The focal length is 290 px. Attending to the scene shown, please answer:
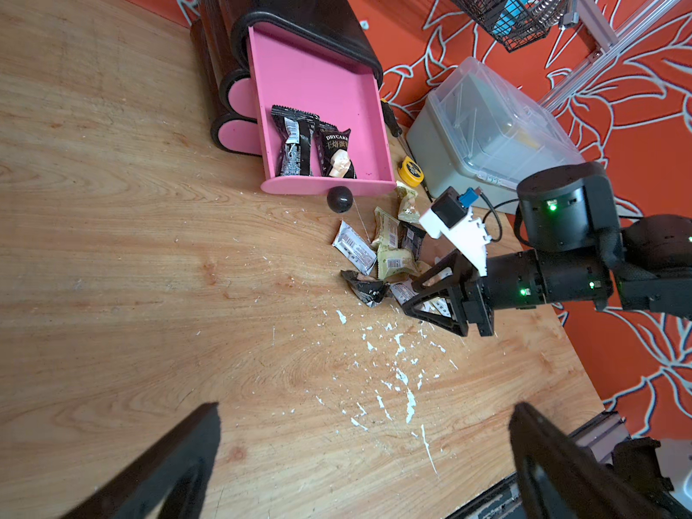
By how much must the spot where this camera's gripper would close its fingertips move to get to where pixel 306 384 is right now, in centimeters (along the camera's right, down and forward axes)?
(-4.7, 7.8, 22.2)

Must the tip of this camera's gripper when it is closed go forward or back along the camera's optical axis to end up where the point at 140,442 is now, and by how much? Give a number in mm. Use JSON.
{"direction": "forward", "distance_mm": 140}

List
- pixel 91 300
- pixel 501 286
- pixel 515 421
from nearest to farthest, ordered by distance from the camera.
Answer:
pixel 515 421 < pixel 91 300 < pixel 501 286

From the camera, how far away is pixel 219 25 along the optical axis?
1.199 ft

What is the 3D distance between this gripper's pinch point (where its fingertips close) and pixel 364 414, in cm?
26.8

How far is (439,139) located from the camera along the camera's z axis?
602 mm

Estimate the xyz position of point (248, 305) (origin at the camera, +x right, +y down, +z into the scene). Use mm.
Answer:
(-105, 47, 326)

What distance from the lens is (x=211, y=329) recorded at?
29.7cm

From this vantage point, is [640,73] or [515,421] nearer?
[515,421]

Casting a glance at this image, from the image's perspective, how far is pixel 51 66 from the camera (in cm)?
33.7

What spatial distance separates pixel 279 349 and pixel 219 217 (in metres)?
0.164

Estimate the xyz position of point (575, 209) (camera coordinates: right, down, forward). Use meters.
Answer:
(0.194, -0.039, 0.233)

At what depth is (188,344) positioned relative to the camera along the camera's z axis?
0.925 ft

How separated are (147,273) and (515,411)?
318 millimetres

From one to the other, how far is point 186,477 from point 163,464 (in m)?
0.016

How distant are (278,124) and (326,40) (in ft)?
0.391

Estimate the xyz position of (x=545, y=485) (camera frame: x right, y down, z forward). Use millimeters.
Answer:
(55, 58, 79)

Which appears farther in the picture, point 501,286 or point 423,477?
point 423,477

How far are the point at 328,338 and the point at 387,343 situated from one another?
0.089 meters

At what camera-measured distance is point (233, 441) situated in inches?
10.47

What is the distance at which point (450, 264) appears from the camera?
1.253 feet

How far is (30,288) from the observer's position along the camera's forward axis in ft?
0.807

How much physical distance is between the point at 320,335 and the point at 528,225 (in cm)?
24.9

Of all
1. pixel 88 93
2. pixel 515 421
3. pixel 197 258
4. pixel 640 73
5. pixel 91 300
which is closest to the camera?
pixel 515 421

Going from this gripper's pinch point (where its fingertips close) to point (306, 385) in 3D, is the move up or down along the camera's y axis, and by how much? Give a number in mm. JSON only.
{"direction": "down", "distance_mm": 79}

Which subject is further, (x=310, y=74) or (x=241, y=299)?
(x=310, y=74)

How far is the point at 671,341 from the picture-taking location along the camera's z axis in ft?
1.845
